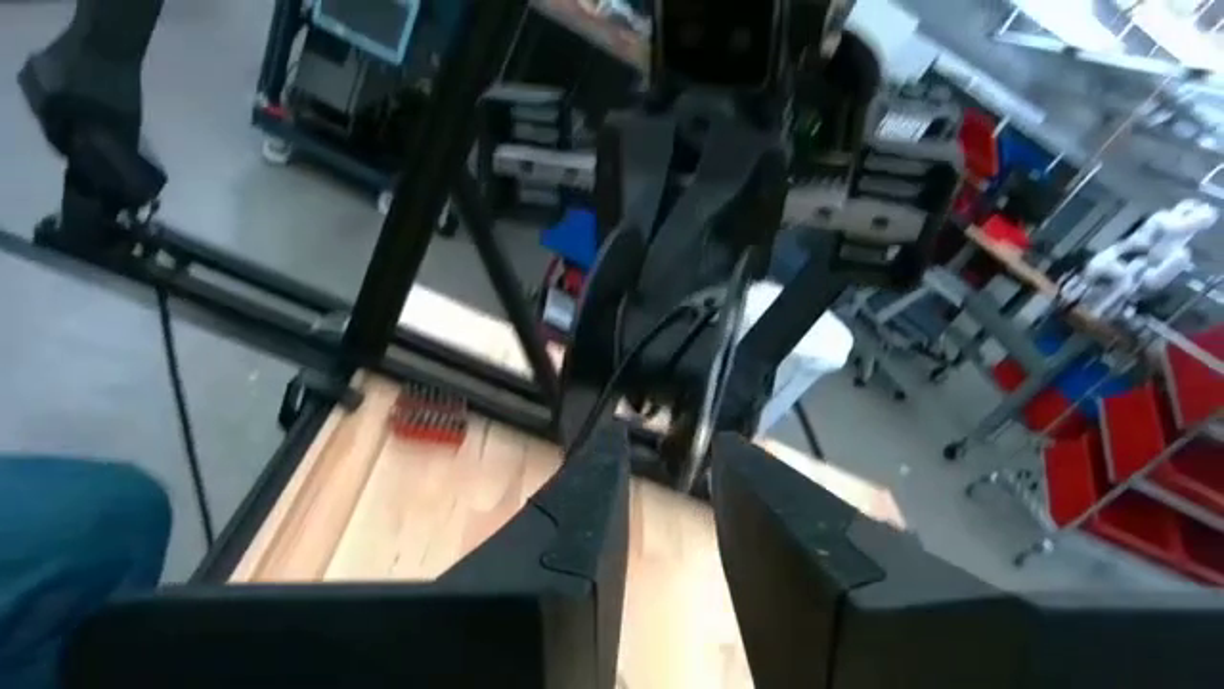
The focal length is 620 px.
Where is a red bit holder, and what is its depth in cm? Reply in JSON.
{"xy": [427, 420], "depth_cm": 57.1}
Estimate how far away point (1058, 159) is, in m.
4.367
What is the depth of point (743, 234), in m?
0.222
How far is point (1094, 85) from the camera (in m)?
4.403
